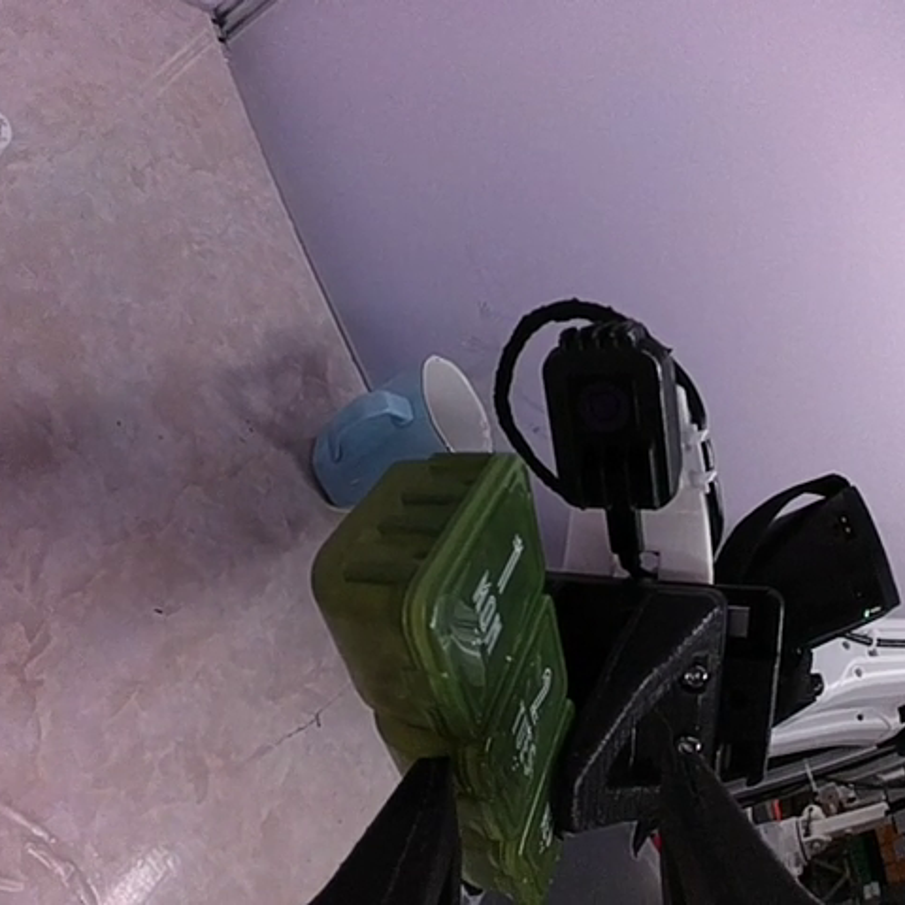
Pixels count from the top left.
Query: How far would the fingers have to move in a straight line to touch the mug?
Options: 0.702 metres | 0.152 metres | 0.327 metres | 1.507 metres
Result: 0.327 metres
